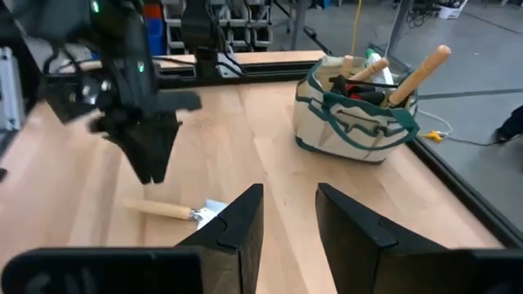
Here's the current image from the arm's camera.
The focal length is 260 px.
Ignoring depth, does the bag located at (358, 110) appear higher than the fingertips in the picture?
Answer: Yes.
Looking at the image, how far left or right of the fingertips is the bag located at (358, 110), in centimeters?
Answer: 12.9 centimeters to the right.
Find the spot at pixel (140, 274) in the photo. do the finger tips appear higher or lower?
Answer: Higher.
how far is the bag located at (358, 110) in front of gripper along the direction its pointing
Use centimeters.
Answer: 28.6 centimeters.
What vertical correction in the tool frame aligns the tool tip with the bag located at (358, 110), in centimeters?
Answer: 2.8 centimeters down.
